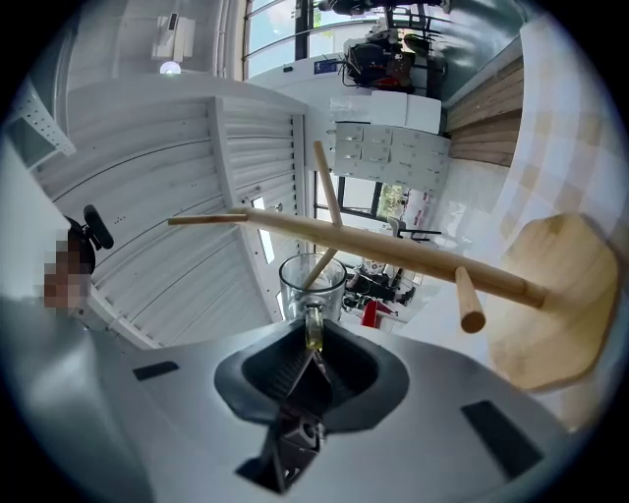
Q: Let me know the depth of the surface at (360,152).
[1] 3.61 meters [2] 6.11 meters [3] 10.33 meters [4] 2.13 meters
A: 4
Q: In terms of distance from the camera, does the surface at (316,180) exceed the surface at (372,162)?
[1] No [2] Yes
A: 2
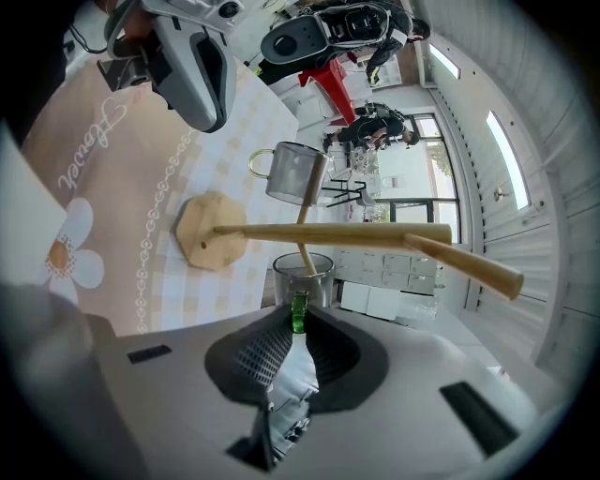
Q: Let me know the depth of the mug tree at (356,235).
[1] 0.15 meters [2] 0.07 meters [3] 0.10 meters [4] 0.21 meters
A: 3
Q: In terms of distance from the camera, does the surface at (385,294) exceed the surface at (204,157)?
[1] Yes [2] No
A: 1
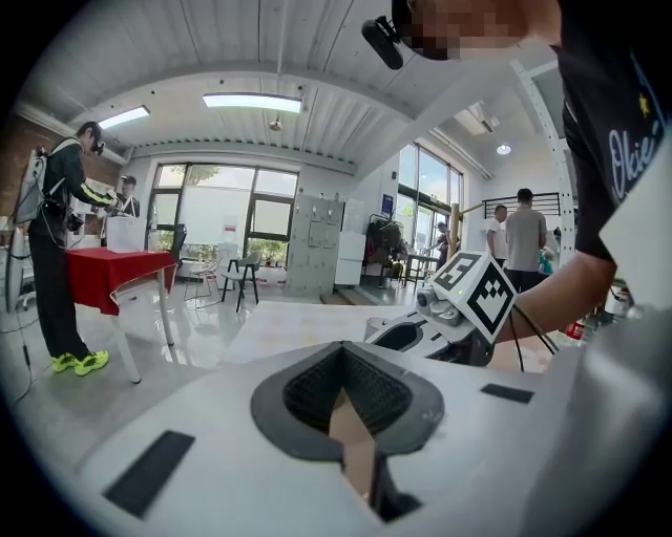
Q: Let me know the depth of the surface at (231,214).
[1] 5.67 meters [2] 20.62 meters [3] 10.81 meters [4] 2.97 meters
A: 4
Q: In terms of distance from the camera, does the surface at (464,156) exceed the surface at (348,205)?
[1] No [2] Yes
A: 2
